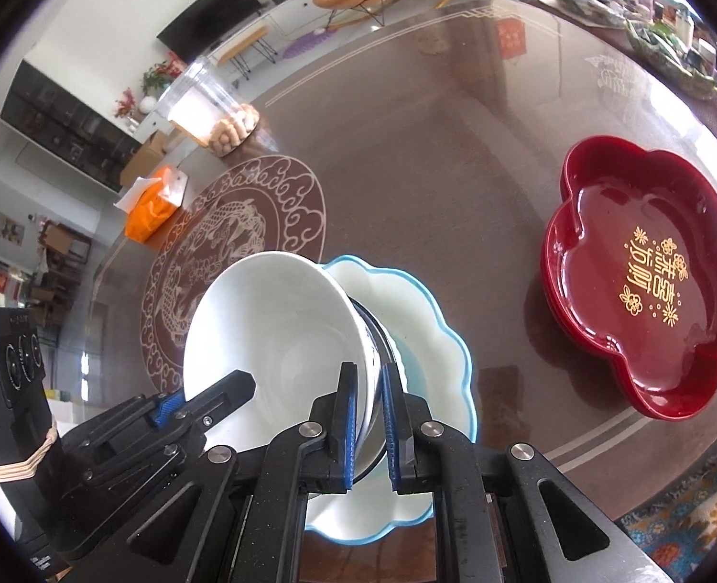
Hey, which is nearer the camera, point 239,140 or the blue-rimmed plate near 430,333?
Answer: The blue-rimmed plate near 430,333 is nearer the lens.
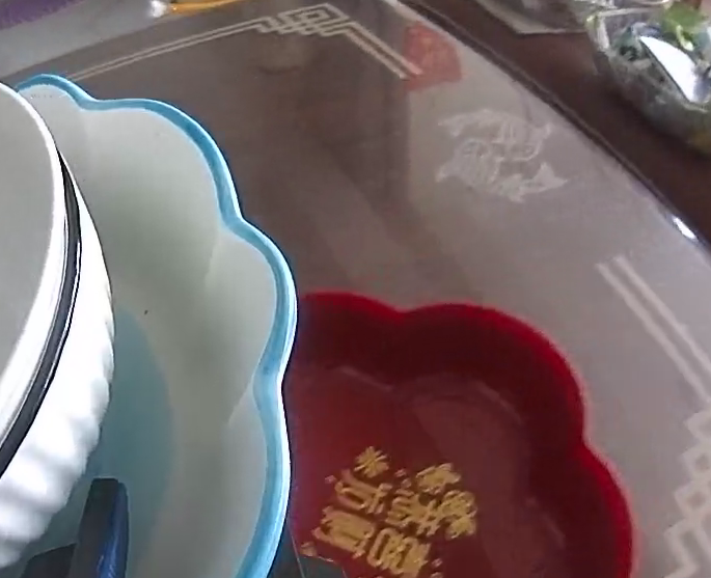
Hey, which is nearer the camera, point 413,209 or point 248,81?
Answer: Point 413,209 is nearer the lens.
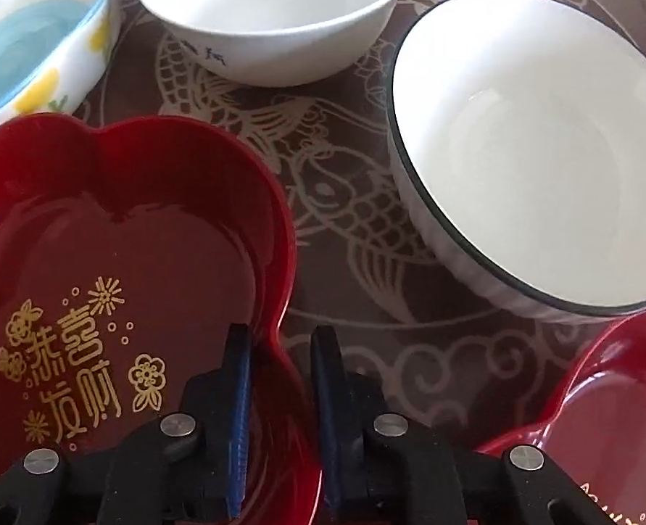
Hey, which is nearer the camera, point 333,164 or the red plate near 92,265?
Answer: The red plate near 92,265 is nearer the lens.
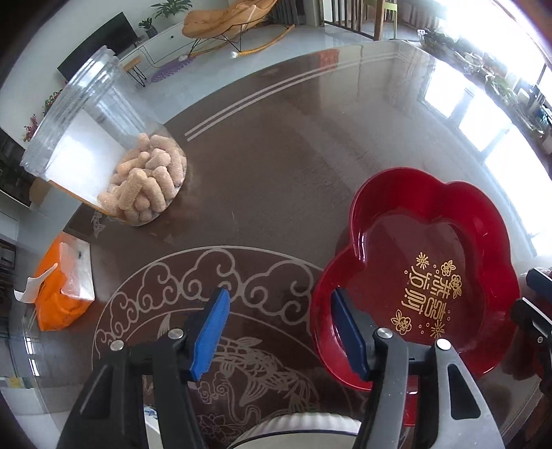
Hey, which is nearer the camera, point 417,286 or point 163,329?
Answer: Point 417,286 is nearer the lens.
